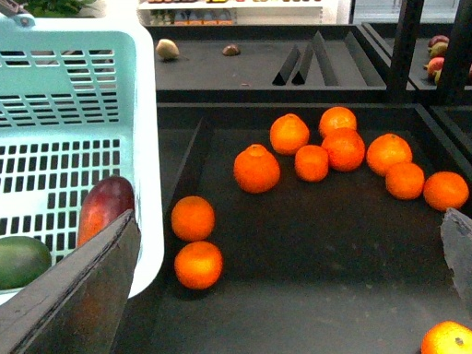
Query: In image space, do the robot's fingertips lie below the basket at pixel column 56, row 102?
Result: Yes.
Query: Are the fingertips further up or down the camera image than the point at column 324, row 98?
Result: In the camera image, the fingertips appear further down.
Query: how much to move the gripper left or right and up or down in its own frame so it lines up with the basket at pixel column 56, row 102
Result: Move the gripper 9.9 inches left and 4.7 inches down.
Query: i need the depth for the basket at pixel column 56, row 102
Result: Around 17.7 inches.
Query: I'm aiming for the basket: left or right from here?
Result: Left, I think.
